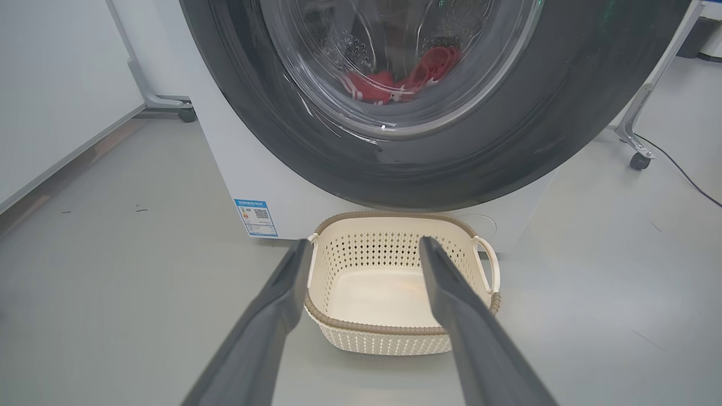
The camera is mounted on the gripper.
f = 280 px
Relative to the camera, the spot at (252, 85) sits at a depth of 36.8 cm.
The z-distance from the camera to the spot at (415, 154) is 39.0 cm.
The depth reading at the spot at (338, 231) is 52.9 cm.
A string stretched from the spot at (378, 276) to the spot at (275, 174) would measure 27.5 cm.
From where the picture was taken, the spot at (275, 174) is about 50.1 cm away.
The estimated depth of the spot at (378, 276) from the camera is 54.1 cm.
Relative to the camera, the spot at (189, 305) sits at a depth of 47.6 cm.
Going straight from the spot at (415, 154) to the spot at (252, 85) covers 24.1 cm.
